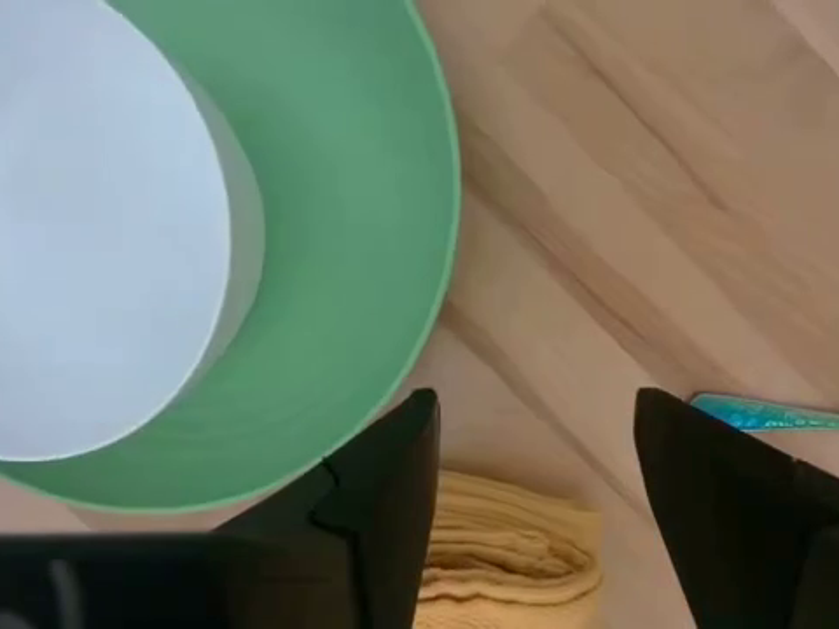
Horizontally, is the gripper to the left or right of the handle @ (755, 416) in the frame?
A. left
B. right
A
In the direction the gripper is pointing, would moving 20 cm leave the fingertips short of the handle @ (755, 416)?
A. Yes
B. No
B
